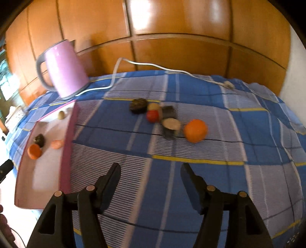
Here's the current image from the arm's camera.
1. So how far away from us is the surface at (182,189) in this picture?
142 millimeters
2. Please report the distance between the lens and the red fruit at (152,115).
225 millimeters
3. How far does the orange at (195,130) sit from the dark fruit at (138,105)?
133 millimeters
4. Which one is less deep in the scene, the surface at (197,59) or the orange at (195,130)?
the orange at (195,130)
5. Please give distance of the red fruit at (152,115) from the surface at (173,125).
50 millimeters
6. Does the gap between the lens and the dark fruit at (138,105) exceed 100 millimeters?
yep
